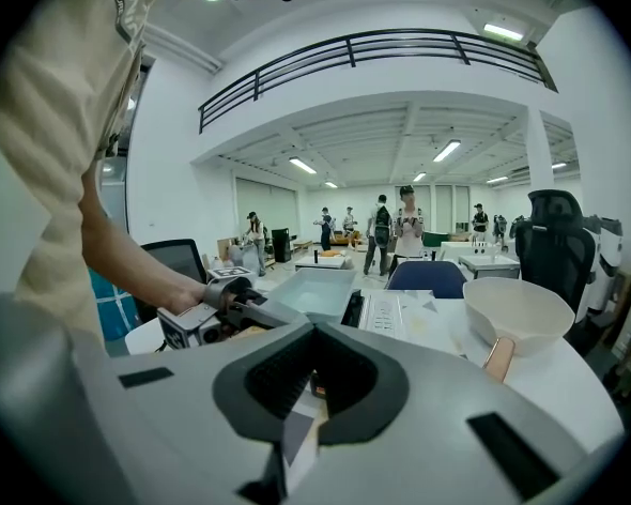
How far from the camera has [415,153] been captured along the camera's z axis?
10.573 ft

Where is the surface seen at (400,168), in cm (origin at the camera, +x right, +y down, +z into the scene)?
(256.6, -251.0, 419.3)

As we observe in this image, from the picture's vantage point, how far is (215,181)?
3.108 metres

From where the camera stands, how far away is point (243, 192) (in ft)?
13.106

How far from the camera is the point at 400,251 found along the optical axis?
193.3cm

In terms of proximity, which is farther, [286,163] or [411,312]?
[286,163]

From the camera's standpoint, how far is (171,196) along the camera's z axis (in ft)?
7.425

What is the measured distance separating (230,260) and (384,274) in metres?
3.470

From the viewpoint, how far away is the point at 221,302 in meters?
0.193

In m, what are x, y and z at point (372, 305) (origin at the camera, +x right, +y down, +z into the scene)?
(0.134, 0.125, 0.361)

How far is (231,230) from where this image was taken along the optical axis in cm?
366.1

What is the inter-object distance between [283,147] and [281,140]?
1.041ft

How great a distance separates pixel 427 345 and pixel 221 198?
4.148 meters

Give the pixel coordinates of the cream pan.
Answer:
(517, 310)

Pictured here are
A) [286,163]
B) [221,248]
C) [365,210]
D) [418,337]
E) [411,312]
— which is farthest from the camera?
[365,210]

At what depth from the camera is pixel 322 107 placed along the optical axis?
4.990 ft

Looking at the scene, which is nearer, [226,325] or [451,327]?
[226,325]

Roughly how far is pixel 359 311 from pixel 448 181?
21.436 ft
